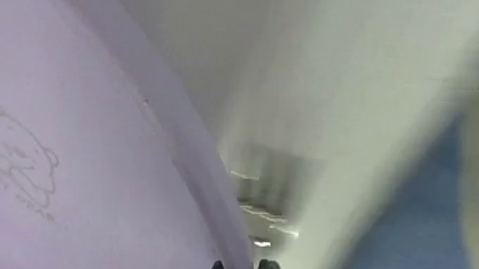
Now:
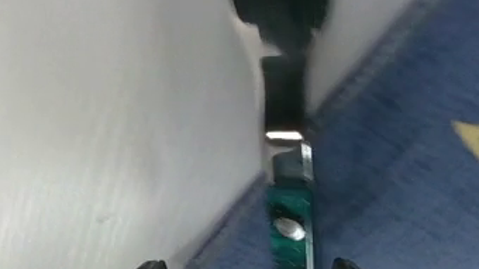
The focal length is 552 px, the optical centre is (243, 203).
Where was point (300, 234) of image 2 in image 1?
moved
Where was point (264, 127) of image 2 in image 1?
moved
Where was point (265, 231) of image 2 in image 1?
moved
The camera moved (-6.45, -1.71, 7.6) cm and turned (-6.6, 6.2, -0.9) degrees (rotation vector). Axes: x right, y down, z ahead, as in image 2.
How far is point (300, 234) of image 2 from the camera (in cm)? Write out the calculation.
Match in image 1: it moved, so can't triangulate
Estimated depth ≈ 15.1 cm
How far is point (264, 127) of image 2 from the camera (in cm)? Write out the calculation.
Match in image 1: it moved, so can't triangulate
Estimated depth ≈ 13.4 cm
